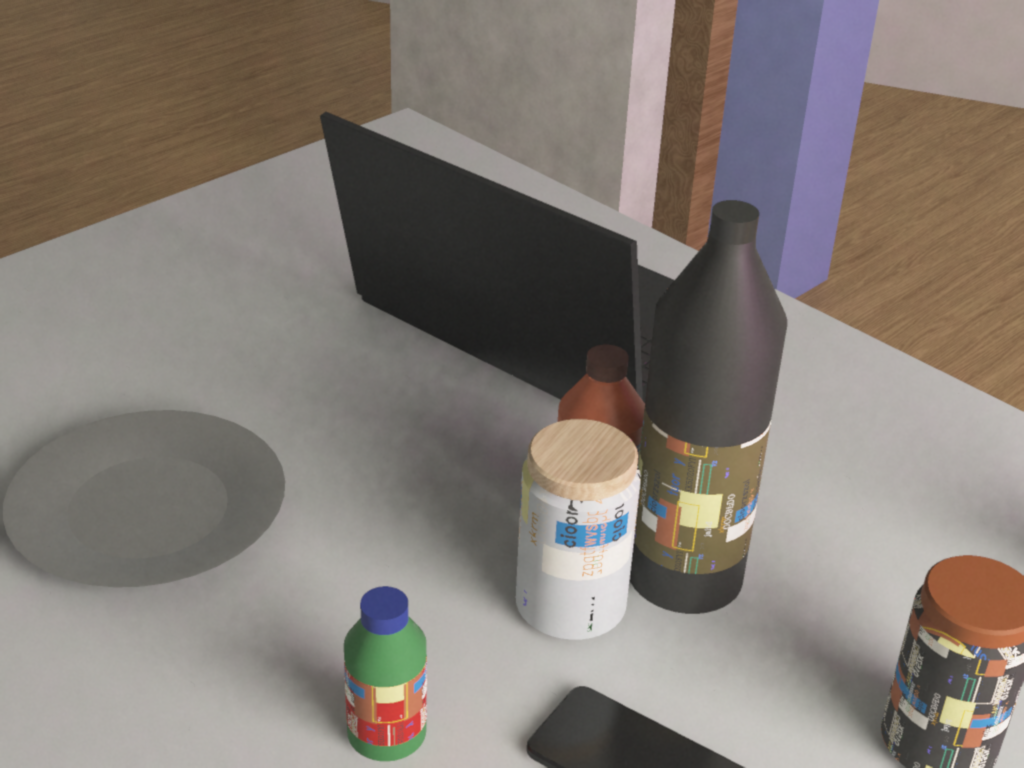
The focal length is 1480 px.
Input: Distance between the surface at [773, 496] and the bottle seen at [707, 420] please
Output: 0.24 metres
Input: Distance between the surface at [281, 189] and the jar seen at [958, 666] please
Output: 0.94 metres
Input: Distance between the surface at [151, 278] and the laptop seen at [488, 263] please
Output: 0.38 metres
Input: Distance between the surface at [504, 515] and the surface at [160, 465] please
Output: 0.28 metres
